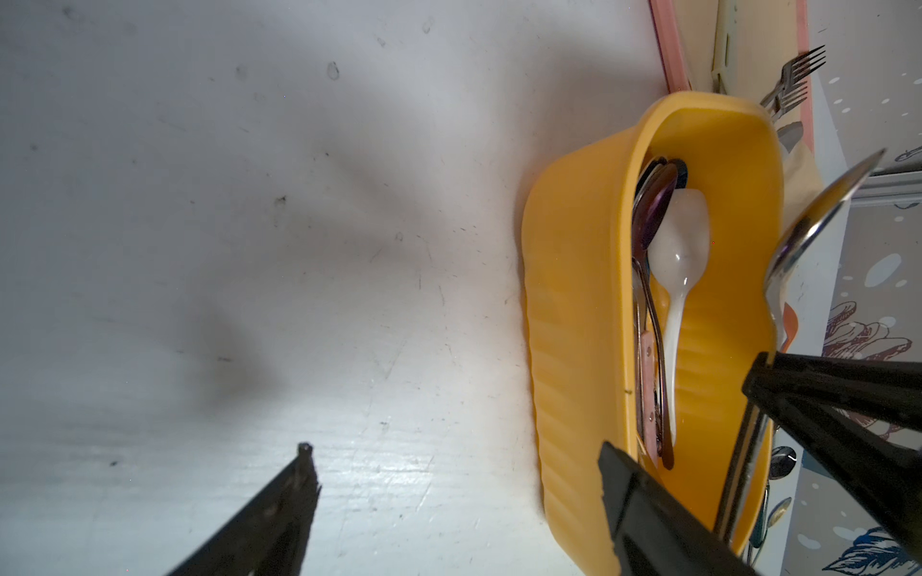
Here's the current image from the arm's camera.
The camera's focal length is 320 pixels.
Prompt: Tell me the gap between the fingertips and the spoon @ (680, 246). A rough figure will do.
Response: Approx. 20 cm

